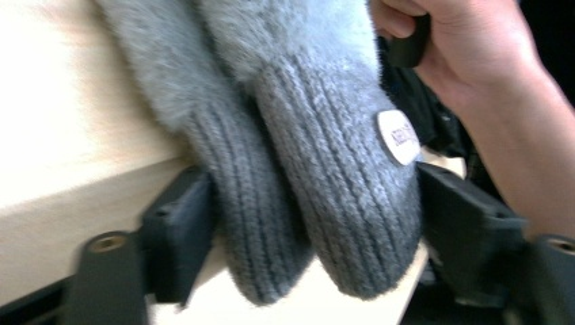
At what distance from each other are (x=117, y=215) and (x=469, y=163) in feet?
1.519

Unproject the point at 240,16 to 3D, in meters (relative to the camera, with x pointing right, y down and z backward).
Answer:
(-0.015, -0.045, -0.091)

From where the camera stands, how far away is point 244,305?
11.4cm

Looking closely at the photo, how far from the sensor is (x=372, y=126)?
8.3 centimetres

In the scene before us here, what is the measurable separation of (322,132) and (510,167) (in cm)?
20.5

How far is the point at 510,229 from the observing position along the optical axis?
6.7cm

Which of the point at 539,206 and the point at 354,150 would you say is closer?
the point at 354,150

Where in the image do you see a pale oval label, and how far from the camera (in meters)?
(399, 136), 0.087 meters

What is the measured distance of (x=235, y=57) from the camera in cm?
8.3

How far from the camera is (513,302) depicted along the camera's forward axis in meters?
0.068

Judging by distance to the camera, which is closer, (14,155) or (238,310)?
(14,155)

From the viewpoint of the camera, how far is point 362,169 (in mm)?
78

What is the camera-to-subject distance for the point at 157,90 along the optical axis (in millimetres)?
84

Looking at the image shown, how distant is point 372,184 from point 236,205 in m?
0.037

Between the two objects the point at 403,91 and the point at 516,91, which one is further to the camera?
the point at 403,91

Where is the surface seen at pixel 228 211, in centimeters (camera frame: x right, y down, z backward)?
(-1.7, 1.4, -8.3)

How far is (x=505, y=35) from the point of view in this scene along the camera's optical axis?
0.162 meters

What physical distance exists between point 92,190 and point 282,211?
0.056 m

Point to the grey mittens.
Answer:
(319, 168)
